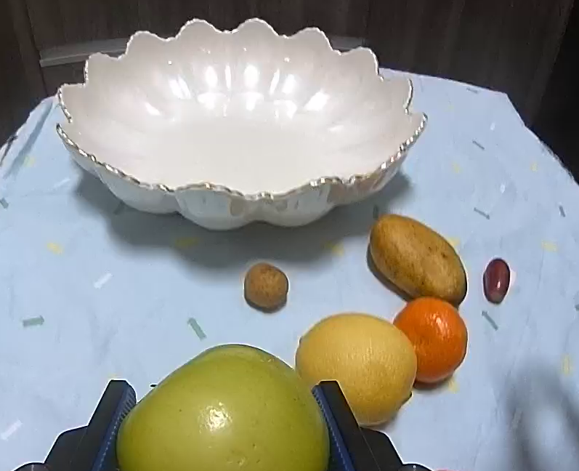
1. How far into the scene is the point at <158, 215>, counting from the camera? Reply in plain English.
Roughly 30.8 cm from the viewpoint.
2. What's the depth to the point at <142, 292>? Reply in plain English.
About 26.1 cm from the camera.
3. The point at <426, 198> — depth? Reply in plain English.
It's roughly 35.8 cm from the lens.
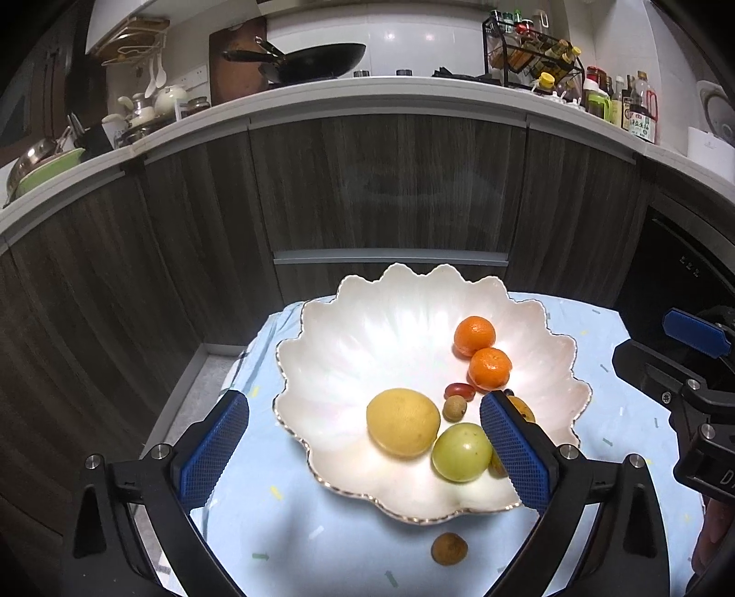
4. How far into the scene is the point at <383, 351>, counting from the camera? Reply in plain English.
Roughly 31.5 cm from the viewpoint.
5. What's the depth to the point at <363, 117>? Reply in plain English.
About 45.3 cm from the camera.
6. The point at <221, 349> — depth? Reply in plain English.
It's roughly 92.2 cm from the lens.
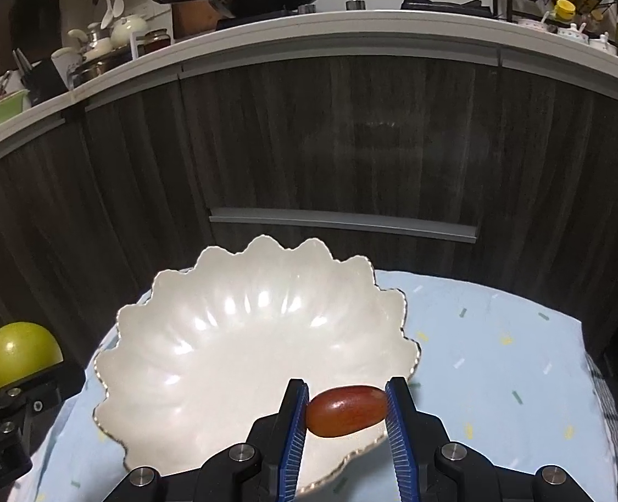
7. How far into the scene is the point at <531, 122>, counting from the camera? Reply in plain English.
Roughly 44.1 cm from the viewpoint.
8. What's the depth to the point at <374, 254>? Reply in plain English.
About 68.7 cm from the camera.
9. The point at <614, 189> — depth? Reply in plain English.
It's roughly 42.5 cm from the lens.
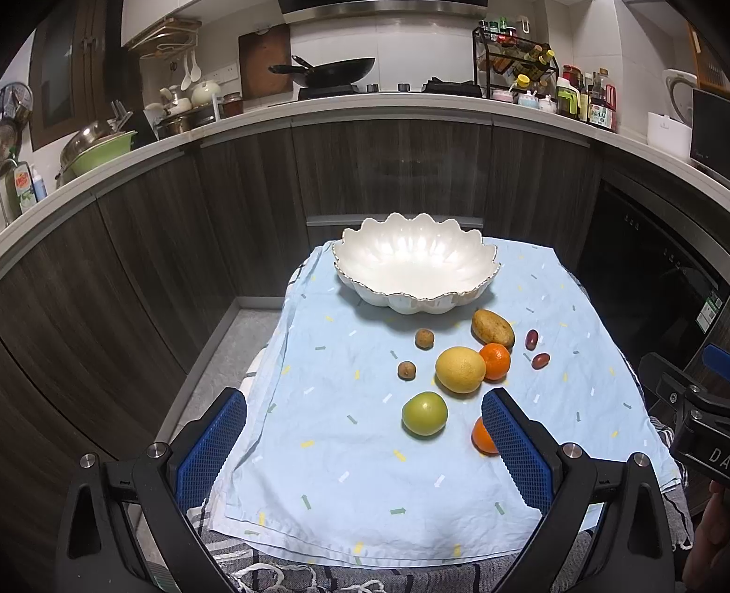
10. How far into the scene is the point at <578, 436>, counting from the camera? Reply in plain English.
Roughly 24.2 cm from the viewpoint.
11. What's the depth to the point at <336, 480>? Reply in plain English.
About 24.3 cm from the camera.
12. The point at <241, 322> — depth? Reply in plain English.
It's roughly 116.7 cm from the lens.
